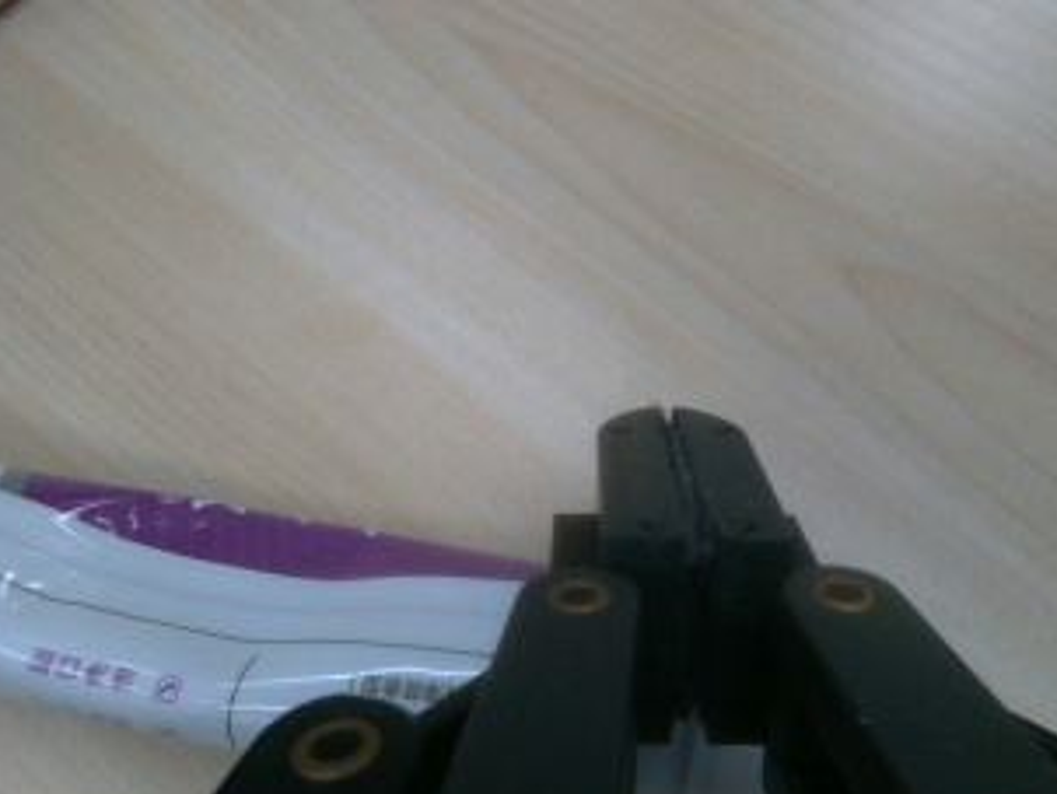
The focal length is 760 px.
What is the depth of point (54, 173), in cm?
16.3
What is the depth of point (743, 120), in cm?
16.2
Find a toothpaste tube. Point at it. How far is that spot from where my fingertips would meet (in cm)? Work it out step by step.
Where the fingertips would meet: pixel (654, 463), depth ~ 11.2 cm
Toothpaste tube: pixel (169, 613), depth ~ 9.6 cm
Forward = object depth - fingertip depth = 9.6 - 11.2 = -1.6 cm
Right of the fingertips ~ -6.2 cm
Down from the fingertips ~ 1.8 cm
Distance = sqrt(forward**2 + right**2 + down**2) = sqrt((-1.6)**2 + (-6.2)**2 + 1.8**2) = 6.7 cm
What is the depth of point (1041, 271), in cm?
14.9
